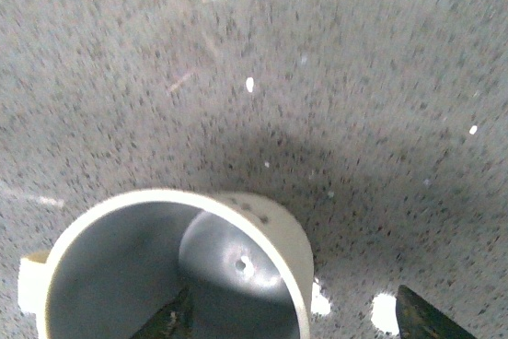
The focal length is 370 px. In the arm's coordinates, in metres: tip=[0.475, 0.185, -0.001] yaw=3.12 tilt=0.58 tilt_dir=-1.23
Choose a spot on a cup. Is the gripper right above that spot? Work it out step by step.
Cup: pixel (144, 244)
Spot straight below the gripper: (286, 294)
Error right in the image ≈ -0.066 m
Error up in the image ≈ 0.009 m
Image right, in the arm's axes = (cos(yaw), sin(yaw)) = (cos(3.12), sin(3.12)) = (-1.000, 0.022)
Image up, in the arm's axes = (-sin(yaw), cos(yaw)) = (-0.022, -1.000)
Move = error right · image right + error up · image up = -0.066 · (-1.000, 0.022) + 0.009 · (-0.022, -1.000) = (0.066, -0.010) m
Goal = tip + move = (0.475, 0.185) + (0.066, -0.010) = (0.541, 0.175) m
Length of the move = √(0.066² + (-0.010)²) = 0.067 m
Lined up (within 0.02 m)? 0.067 ≥ 0.02, so no
